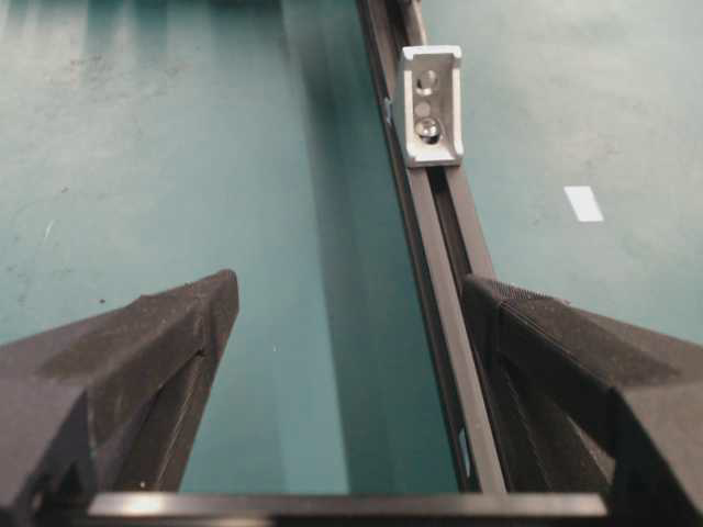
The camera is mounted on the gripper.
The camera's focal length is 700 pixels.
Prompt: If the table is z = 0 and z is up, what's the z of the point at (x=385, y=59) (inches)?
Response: 1.5

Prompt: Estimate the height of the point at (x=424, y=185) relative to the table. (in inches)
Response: 1.4

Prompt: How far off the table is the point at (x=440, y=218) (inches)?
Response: 1.3

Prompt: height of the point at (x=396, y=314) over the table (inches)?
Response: 0.0

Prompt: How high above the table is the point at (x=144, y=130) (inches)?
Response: 0.0

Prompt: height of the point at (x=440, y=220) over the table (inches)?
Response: 1.3

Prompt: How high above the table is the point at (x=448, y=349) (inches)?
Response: 1.4

